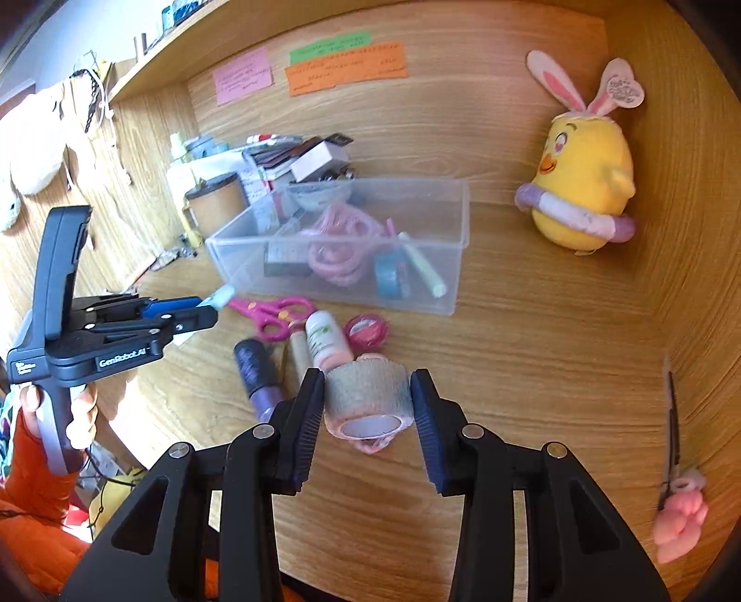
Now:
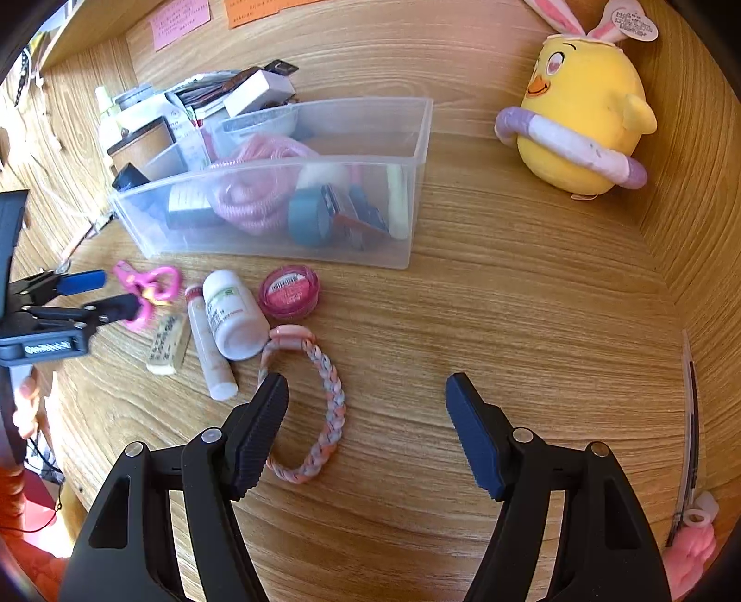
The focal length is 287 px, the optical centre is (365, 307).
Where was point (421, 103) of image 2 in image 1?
[459, 185]
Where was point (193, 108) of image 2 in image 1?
[265, 168]
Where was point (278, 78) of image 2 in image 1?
[337, 149]
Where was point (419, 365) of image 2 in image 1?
[462, 377]
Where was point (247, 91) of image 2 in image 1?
[311, 159]
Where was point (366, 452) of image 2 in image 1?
hidden
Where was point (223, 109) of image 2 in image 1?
[290, 172]
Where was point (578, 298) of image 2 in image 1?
[575, 332]
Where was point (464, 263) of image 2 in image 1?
[491, 310]
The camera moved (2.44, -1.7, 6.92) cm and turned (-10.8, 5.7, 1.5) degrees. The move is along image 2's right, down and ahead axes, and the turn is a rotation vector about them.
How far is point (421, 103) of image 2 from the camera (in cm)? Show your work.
Same point in image 1: (459, 185)
Lens distortion: too large to triangulate
Estimated depth ≈ 20.6 cm
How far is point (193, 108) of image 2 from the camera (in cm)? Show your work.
Same point in image 1: (265, 168)
Lens distortion: too large to triangulate
Estimated depth ≈ 25.6 cm
